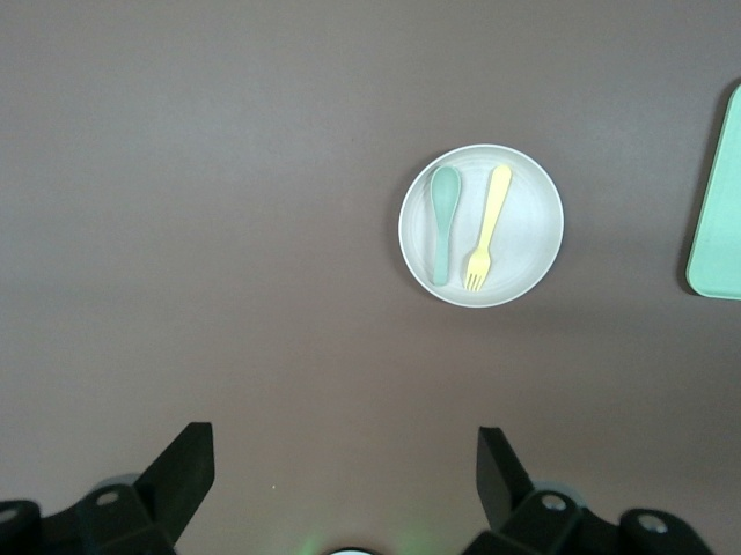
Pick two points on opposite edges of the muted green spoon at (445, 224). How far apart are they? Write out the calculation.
Physical size ≈ 14.7 cm
Opposite edges: (445, 167), (445, 283)
Size in the image = 283 - 167 = 116 px
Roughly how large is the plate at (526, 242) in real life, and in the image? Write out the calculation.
Physical size ≈ 20.5 cm
Opposite edges: (398, 226), (563, 226)
Size in the image = 563 - 398 = 165 px
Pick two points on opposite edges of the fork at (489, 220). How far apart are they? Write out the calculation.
Physical size ≈ 16.1 cm
Opposite edges: (472, 291), (504, 165)
Size in the image = sqrt((504 - 472)^2 + (291 - 165)^2) = 130 px
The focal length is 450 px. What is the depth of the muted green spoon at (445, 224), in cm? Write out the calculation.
Depth = focal length * physical size / size in the image = 450 * 14.7 / 116 = 57.0 cm
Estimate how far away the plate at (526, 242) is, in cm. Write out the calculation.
Depth = focal length * physical size / size in the image = 450 * 20.5 / 165 = 55.9 cm
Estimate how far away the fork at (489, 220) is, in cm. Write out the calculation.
Depth = focal length * physical size / size in the image = 450 * 16.1 / 130 = 55.7 cm
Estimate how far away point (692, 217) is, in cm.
55.4
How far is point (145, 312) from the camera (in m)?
0.615
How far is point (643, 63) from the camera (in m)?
0.520
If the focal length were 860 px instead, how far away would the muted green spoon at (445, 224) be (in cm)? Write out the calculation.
Depth = focal length * physical size / size in the image = 860 * 14.7 / 116 = 109.0 cm
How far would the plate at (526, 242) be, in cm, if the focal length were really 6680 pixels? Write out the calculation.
Depth = focal length * physical size / size in the image = 6680 * 20.5 / 165 = 829.9 cm
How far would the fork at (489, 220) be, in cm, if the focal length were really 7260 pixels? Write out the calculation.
Depth = focal length * physical size / size in the image = 7260 * 16.1 / 130 = 899.1 cm
